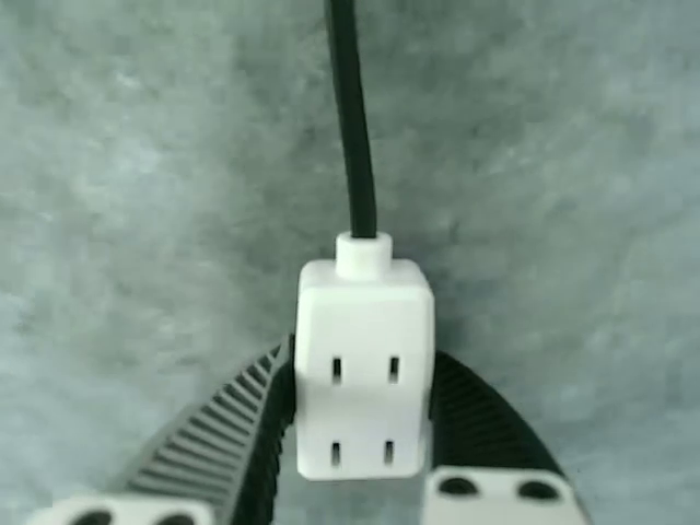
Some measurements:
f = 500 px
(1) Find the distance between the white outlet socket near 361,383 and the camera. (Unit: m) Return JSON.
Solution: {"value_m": 0.10}
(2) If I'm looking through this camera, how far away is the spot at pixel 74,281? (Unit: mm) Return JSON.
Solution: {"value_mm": 109}
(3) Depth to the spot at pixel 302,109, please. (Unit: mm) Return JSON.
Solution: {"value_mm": 95}
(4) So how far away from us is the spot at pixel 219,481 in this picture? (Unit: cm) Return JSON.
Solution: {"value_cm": 8}
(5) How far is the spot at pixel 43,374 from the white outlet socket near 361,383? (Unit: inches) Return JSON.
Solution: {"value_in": 3}
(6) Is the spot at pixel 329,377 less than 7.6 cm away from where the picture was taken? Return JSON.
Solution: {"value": false}
